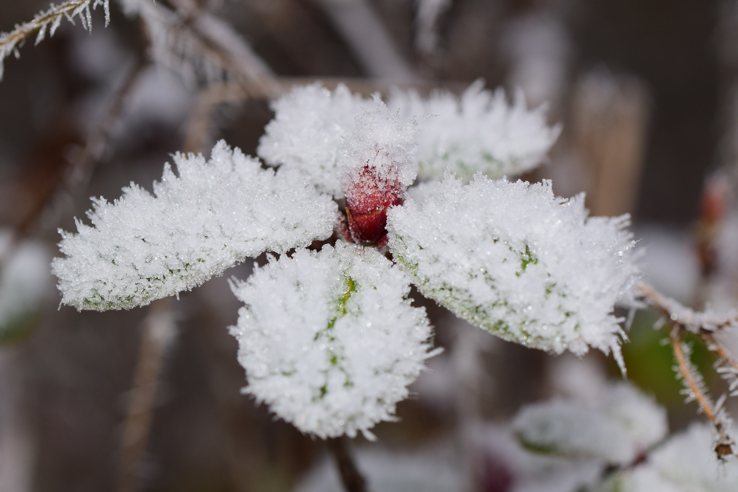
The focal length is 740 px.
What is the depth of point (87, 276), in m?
0.077
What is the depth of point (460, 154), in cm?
9.5
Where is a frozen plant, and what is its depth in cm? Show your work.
Pixel: (349, 280)
Edge pixels: (61, 249), (632, 245)
Size in pixels = √((632 - 61)² + (249 - 245)²) = 571 px
Real size ≈ 6.0 cm
Distance = focal length × real size / size in pixels = 740 × 6.0 / 571 = 7.8 cm
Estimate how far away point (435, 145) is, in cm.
9.5
